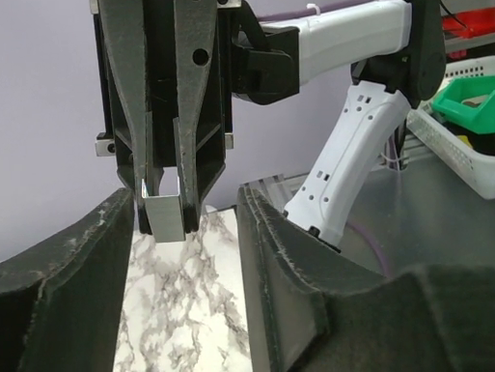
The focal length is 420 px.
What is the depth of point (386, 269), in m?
0.590
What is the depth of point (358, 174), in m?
0.492
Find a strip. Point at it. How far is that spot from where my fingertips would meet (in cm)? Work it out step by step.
Where the fingertips would meet: pixel (187, 198), depth ≈ 14.9 cm
Strip: pixel (164, 215), depth ≈ 15.5 cm
Forward = object depth - fingertip depth = 15.5 - 14.9 = 0.6 cm
Right of the fingertips ≈ -0.9 cm
Down from the fingertips ≈ 0.7 cm
Distance = √(forward² + right² + down²) = √(0.6² + (-0.9)² + 0.7²) = 1.3 cm
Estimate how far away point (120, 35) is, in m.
0.198
